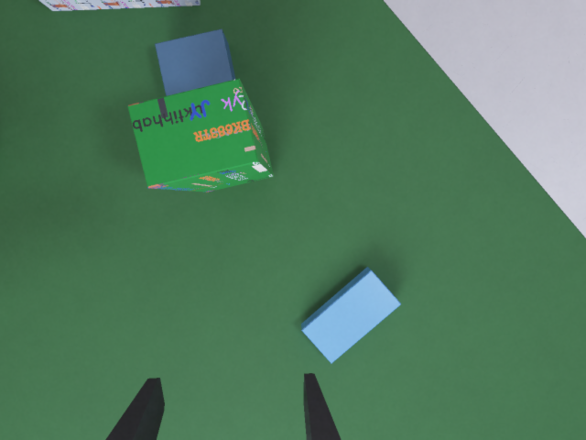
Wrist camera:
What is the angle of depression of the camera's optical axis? 87 degrees
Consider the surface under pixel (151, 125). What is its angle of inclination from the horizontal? 0 degrees
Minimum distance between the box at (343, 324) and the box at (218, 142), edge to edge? 13 cm
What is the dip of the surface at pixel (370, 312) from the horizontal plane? 0 degrees
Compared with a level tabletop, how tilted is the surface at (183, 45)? 0 degrees
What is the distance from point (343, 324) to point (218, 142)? 23 cm
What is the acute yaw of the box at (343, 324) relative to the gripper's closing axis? 41 degrees
